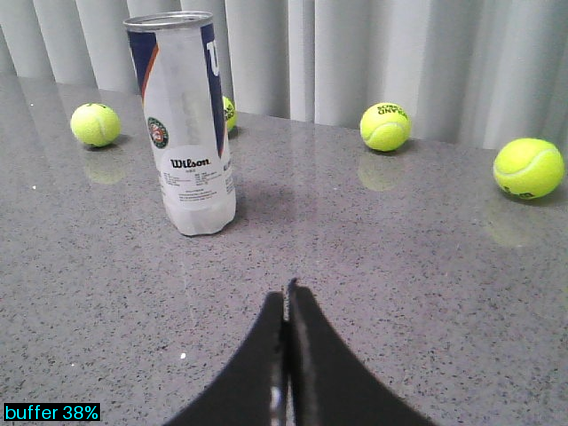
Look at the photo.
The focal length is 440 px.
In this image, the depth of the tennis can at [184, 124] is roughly 385 millimeters.
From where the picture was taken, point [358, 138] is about 685 millimeters away.
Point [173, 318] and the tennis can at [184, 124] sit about 165 millimeters from each other.
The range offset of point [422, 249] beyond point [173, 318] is 71 millimeters.
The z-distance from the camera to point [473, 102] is 643 millimeters.
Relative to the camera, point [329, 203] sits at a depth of 512 millimeters.
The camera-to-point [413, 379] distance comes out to 299 millimeters.
